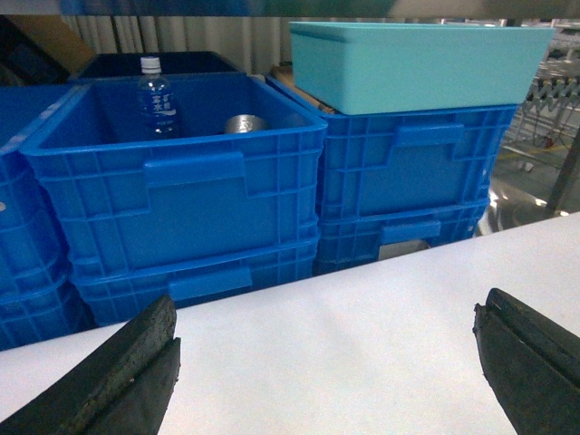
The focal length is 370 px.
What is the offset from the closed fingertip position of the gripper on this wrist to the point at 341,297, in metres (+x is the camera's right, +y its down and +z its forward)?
(0.049, 0.072, 0.379)

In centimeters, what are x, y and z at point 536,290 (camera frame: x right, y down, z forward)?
(32.8, 9.0, 49.9)

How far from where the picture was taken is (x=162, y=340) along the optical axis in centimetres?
9.2

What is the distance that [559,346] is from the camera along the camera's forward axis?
0.078m

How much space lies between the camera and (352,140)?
0.492m

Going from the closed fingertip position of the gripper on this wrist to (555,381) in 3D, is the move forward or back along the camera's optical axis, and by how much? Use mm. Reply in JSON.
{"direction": "back", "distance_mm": 28}

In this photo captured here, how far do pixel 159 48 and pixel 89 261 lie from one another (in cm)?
169.3

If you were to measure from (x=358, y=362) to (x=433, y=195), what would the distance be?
1.027 feet

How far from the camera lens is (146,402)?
8.6 cm

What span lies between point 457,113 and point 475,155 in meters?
0.089

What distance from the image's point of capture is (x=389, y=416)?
0.339m

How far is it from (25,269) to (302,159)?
0.325 meters

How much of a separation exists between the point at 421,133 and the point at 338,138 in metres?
0.119

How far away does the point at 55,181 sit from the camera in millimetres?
361

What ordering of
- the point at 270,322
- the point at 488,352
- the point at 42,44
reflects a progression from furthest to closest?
the point at 42,44, the point at 270,322, the point at 488,352

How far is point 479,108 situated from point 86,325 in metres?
0.619

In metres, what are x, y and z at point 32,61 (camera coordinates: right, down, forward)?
(-0.738, -0.458, 1.019)

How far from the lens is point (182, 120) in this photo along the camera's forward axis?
0.753 metres

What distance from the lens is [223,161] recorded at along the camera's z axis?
0.389 m

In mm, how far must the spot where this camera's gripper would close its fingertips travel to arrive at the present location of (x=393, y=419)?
296

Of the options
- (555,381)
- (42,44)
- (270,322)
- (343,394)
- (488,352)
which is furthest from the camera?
(42,44)

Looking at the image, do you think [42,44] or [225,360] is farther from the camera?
[42,44]

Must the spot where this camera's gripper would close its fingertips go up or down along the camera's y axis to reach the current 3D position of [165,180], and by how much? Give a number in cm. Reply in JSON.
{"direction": "up", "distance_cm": 6.9}

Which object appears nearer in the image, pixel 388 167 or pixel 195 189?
pixel 195 189

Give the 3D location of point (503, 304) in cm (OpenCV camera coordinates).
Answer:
(5.1, 2.0, 9.1)

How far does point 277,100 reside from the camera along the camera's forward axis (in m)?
0.581
